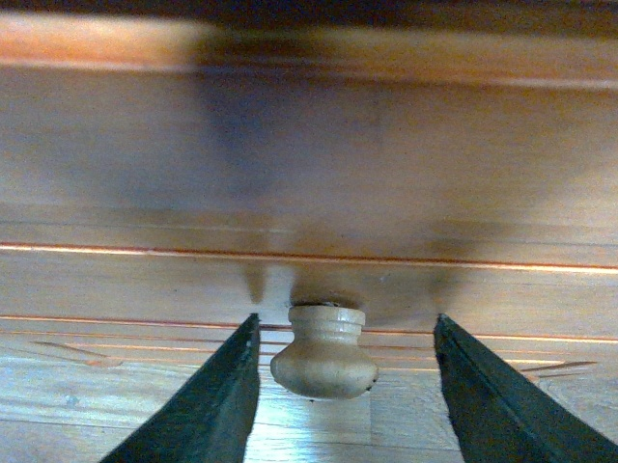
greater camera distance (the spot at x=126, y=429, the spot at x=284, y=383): The spot at x=126, y=429
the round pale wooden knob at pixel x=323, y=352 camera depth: 3.4 inches
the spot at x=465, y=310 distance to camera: 3.8 inches
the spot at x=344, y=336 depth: 3.6 inches
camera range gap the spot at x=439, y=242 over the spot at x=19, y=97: 1.0 inches
